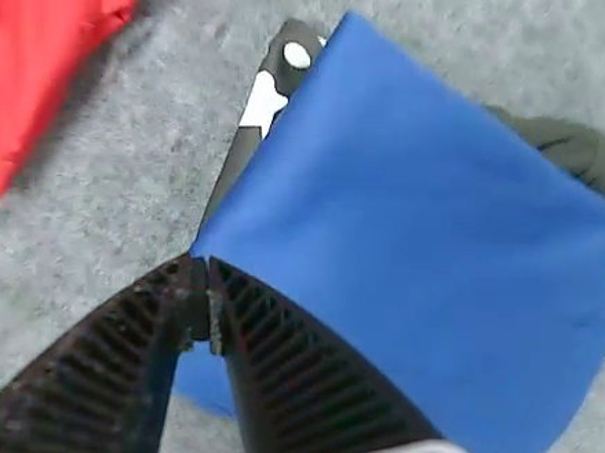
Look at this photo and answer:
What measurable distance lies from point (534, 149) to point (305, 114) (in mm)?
99

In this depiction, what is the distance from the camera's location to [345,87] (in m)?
0.23

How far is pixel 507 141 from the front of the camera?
25.2cm

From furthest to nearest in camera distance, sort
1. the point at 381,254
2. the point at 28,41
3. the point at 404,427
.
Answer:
the point at 381,254 > the point at 28,41 > the point at 404,427

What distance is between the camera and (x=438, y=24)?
0.27 meters

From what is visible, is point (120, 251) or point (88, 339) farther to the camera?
point (120, 251)

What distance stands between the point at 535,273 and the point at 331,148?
0.11m

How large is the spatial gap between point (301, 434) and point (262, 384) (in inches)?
0.49

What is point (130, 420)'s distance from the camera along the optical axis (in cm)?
8.9

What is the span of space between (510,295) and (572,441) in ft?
0.41

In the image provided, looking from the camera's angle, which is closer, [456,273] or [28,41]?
[28,41]

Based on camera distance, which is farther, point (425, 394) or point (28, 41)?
point (425, 394)

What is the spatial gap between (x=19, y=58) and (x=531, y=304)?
22.6 centimetres

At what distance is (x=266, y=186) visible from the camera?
23.0 cm

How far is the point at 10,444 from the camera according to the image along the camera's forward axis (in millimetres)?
82

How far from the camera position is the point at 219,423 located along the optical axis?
0.926 ft

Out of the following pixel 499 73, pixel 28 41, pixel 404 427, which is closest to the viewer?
pixel 404 427

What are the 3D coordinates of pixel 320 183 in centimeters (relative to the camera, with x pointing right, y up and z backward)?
(0.7, 1.6, -23.4)

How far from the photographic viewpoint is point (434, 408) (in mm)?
269

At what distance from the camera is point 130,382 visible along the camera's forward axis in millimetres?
96

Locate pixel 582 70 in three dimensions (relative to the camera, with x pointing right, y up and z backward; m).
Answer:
(0.129, 0.073, -0.301)

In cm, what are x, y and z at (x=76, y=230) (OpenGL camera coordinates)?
(-9.0, -0.2, -24.4)

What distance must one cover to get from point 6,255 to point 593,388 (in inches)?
11.65
